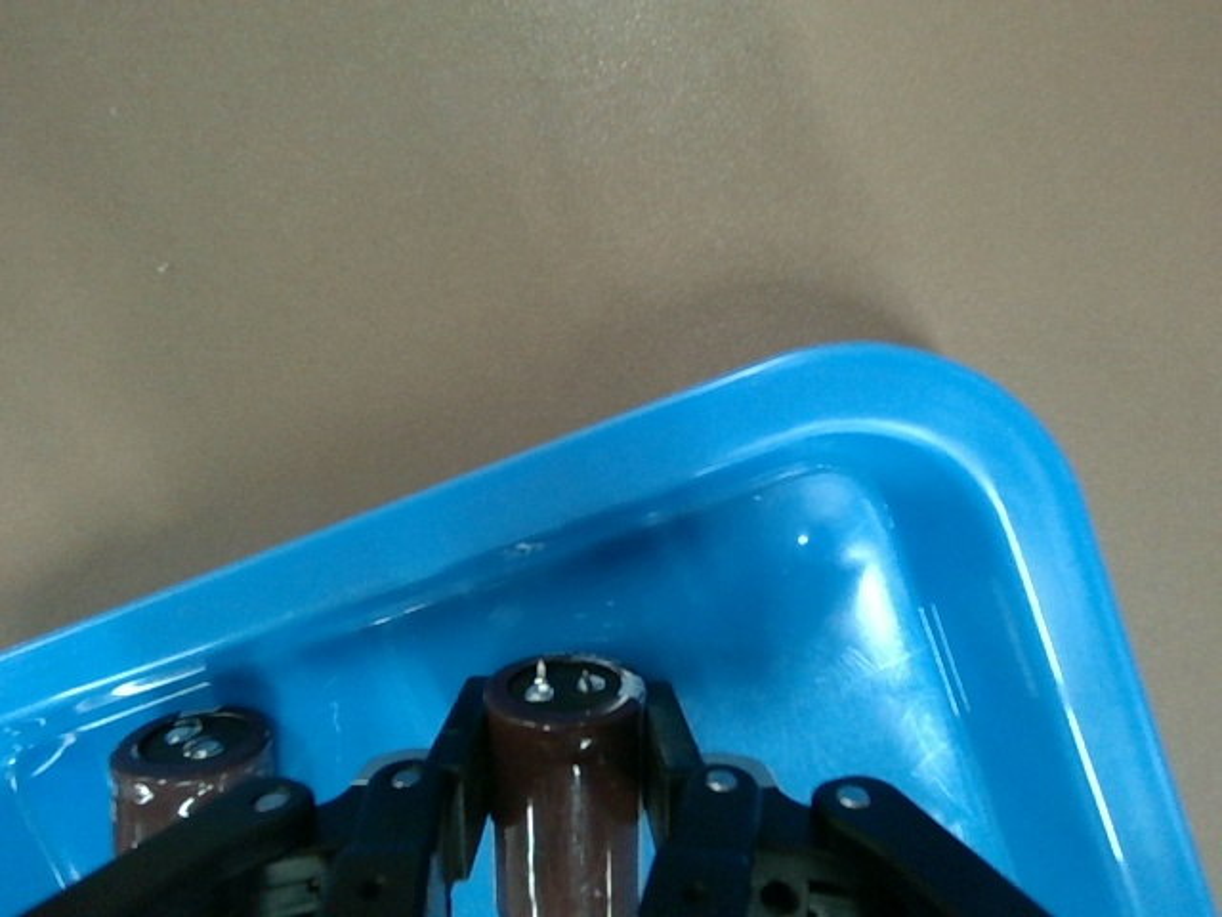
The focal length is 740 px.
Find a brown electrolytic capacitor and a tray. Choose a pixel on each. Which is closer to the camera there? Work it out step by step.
Brown electrolytic capacitor: at (558, 805), depth ≈ 13.4 cm
Tray: at (955, 392), depth ≈ 10.9 cm
Compare the depths: 10.9 < 13.4
Closer to the camera: tray
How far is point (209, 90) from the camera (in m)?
0.149
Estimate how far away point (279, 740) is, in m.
0.167
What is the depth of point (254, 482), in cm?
16.1
